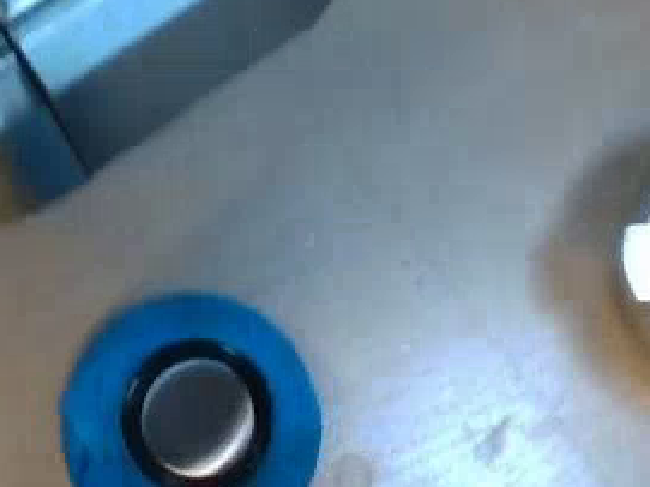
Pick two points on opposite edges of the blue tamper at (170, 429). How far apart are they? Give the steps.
Real size ~ 4.9 cm
Edges: (63, 429), (320, 429)
Size in pixels = 320 - 63 = 257 px
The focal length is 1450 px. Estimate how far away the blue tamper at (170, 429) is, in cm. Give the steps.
Depth = focal length * real size / size in pixels = 1450 * 4.9 / 257 = 27.6 cm
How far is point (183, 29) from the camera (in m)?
0.266
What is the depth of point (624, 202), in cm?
30.5
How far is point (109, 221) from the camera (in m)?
0.303
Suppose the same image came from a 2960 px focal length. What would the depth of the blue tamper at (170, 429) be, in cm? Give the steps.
Depth = focal length * real size / size in pixels = 2960 * 4.9 / 257 = 56.4 cm
